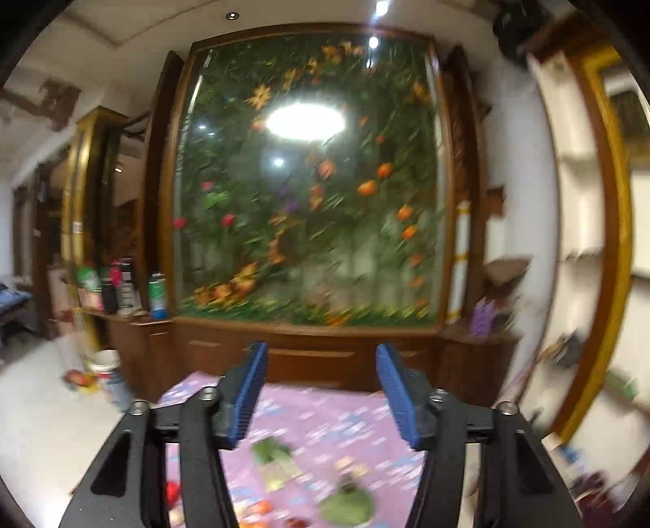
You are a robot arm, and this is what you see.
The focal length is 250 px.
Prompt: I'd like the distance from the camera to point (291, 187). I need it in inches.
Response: ~53.7 in.

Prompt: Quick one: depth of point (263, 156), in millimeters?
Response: ~1324 mm.

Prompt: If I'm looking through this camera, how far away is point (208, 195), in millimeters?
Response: ~1384 mm.

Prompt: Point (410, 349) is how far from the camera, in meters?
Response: ~1.466 m.

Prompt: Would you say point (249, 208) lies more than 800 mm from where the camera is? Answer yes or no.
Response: Yes.

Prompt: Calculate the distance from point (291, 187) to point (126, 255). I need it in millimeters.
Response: ~1538 mm.

